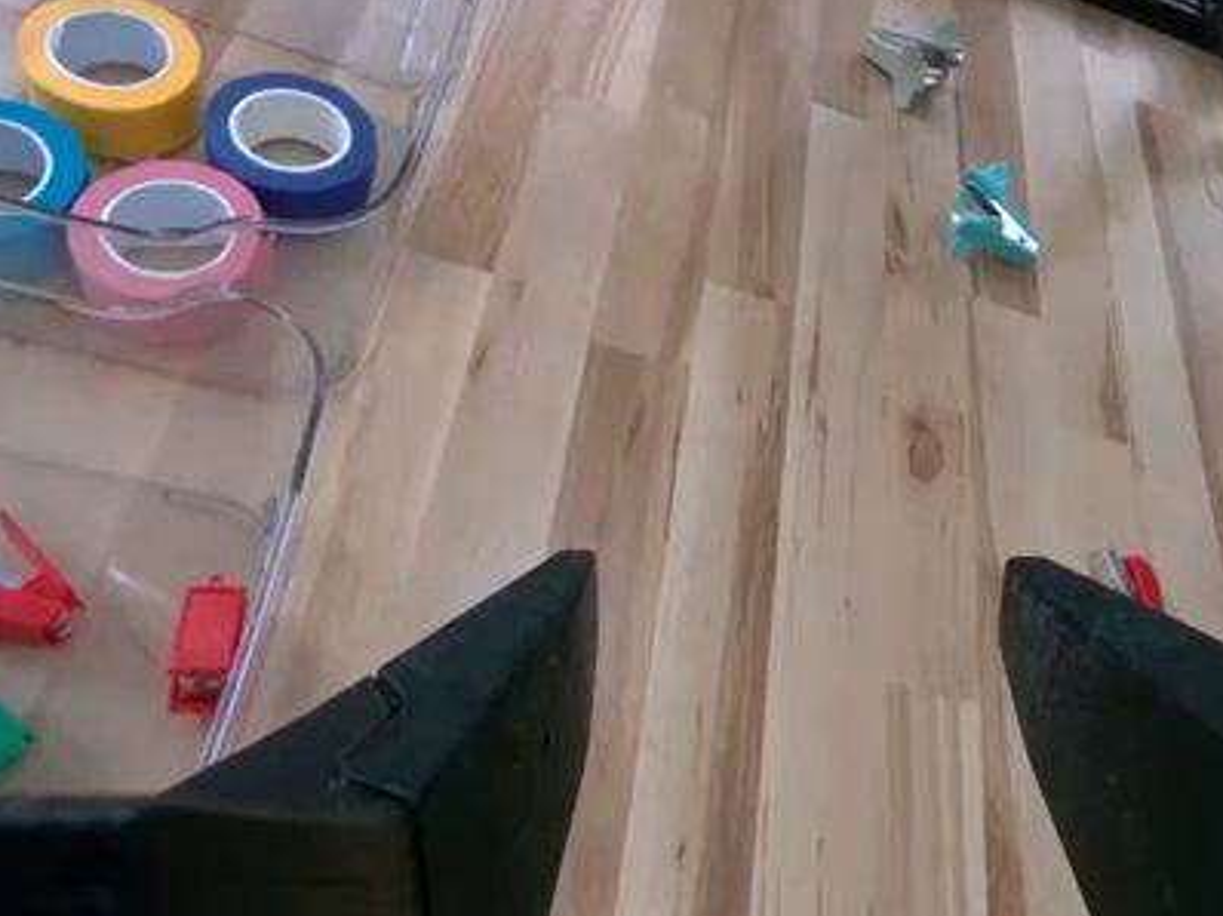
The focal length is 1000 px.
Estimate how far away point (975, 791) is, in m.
0.373
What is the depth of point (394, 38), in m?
0.463
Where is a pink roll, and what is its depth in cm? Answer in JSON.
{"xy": [167, 192], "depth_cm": 35.2}
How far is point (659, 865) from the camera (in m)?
0.323
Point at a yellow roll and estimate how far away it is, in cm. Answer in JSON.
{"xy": [84, 32], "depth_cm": 37.5}
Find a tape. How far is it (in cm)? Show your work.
Pixel: (268, 109)
Edges: (207, 147), (376, 147)
Span in the image = 376 - 207 = 169 px
Actual span ≈ 6.0 cm
Depth = focal length · actual span / span in the image = 1000 · 6.0 / 169 = 35.5 cm
